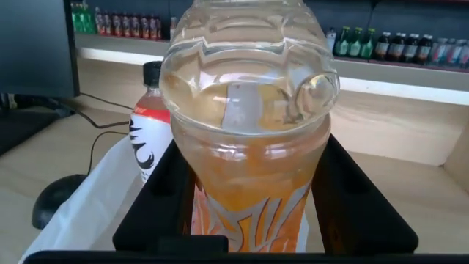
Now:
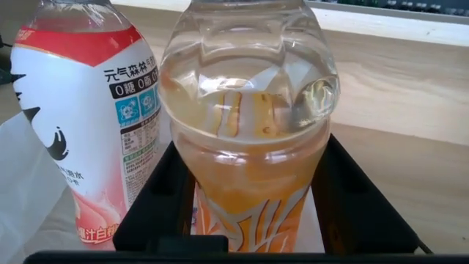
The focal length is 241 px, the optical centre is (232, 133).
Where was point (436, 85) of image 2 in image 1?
[394, 117]
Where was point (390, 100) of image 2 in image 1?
[362, 129]
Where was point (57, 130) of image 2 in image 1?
[151, 153]
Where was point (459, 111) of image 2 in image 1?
[415, 137]
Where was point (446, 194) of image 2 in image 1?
[399, 200]
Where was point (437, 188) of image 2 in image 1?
[393, 195]
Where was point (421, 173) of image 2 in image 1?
[384, 184]
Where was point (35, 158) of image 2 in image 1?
[125, 168]
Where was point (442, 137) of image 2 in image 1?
[407, 157]
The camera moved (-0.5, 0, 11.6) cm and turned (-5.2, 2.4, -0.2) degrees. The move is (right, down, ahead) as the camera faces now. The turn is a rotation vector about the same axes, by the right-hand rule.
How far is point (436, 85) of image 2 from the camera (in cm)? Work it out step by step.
Match in image 1: (394, 117)
Lens distortion: small
Corrected for the turn = (394, 117) rotated by (5.2, -2.4, 0.2) degrees = (381, 96)
Disparity in x = 381 − 436 = -55 px
Pixels from centre = 381 − 232 = 149 px
Depth = (focal length × move right − pixels from centre × move ahead) ÷ disparity = (241 × (-0.5) − 149 × 11.6) ÷ (-55) = (-120.5 − 1728.4) ÷ (-55) = -1848.9 ÷ (-55) = 33.6 cm
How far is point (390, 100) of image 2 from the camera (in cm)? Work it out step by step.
Match in image 1: (362, 129)
Lens distortion: small
Corrected for the turn = (362, 129) rotated by (5.2, -2.4, 0.2) degrees = (350, 108)
Disparity in x = 350 − 390 = -40 px
Pixels from centre = 350 − 232 = 118 px
Depth = (focal length × move right − pixels from centre × move ahead) ÷ disparity = (241 × (-0.5) − 118 × 11.6) ÷ (-40) = (-120.5 − 1368.8) ÷ (-40) = -1489.3 ÷ (-40) = 37.2 cm
